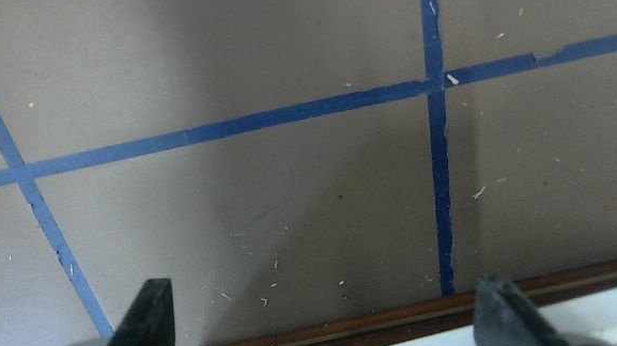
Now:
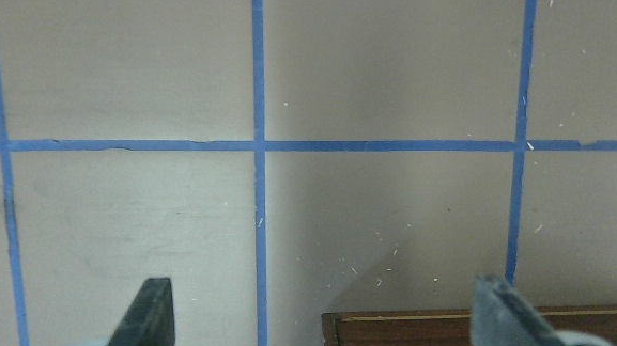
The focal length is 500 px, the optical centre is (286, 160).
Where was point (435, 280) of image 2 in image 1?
[343, 283]
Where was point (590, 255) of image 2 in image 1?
[560, 210]
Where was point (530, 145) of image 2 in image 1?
[453, 79]
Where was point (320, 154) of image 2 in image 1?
[119, 164]
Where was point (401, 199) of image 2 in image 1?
[265, 198]
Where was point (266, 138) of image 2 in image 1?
[26, 160]
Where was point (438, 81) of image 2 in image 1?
[275, 8]
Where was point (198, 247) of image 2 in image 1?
[3, 313]
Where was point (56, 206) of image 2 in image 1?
out of view
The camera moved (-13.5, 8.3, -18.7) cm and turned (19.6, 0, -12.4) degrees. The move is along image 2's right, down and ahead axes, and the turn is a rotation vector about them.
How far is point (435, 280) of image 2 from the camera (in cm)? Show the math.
Same point in image 1: (343, 283)
Lens distortion: small
Corrected for the turn = (343, 283) rotated by (-19.6, 0, 12.4) degrees = (299, 500)
Parallax in y = 500 − 280 = 220 px
Pixels from centre = 500 − 160 = 340 px
Depth = (focal length × move down − pixels from centre × move ahead) / parallax = (500 × 8.3 − 340 × (-18.7)) / 220 = (4150 − (-6358)) / 220 = 10508 / 220 = 47.8 cm
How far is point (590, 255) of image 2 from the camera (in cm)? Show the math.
Same point in image 1: (560, 210)
Lens distortion: small
Corrected for the turn = (560, 210) rotated by (-19.6, 0, 12.4) degrees = (555, 464)
Parallax in y = 464 − 255 = 209 px
Pixels from centre = 464 − 160 = 304 px
Depth = (focal length × move down − pixels from centre × move ahead) / parallax = (500 × 8.3 − 304 × (-18.7)) / 209 = (4150 − (-5684.8)) / 209 = 9834.8 / 209 = 47.1 cm
